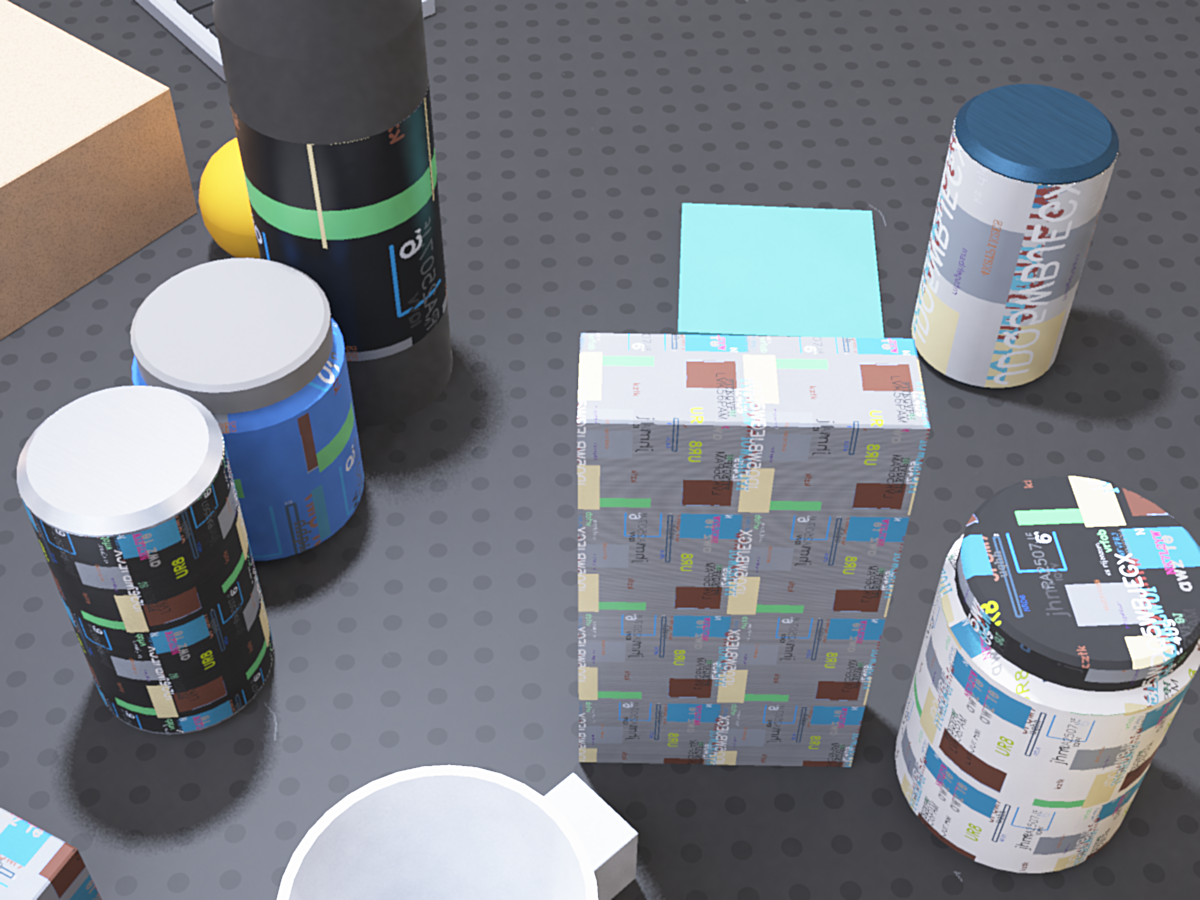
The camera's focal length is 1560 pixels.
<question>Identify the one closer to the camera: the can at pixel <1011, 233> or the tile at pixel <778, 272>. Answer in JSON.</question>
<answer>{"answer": "can"}</answer>
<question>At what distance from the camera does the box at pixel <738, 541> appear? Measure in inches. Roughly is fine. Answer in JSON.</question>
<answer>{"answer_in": 19}</answer>
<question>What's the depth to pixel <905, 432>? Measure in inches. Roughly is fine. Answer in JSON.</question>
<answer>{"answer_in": 17}</answer>
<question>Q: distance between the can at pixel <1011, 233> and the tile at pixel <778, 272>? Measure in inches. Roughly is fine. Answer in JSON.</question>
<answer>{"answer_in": 6}</answer>
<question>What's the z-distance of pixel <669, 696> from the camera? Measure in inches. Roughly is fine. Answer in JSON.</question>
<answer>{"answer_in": 21}</answer>
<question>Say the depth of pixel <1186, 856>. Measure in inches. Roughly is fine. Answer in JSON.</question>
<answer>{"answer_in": 22}</answer>
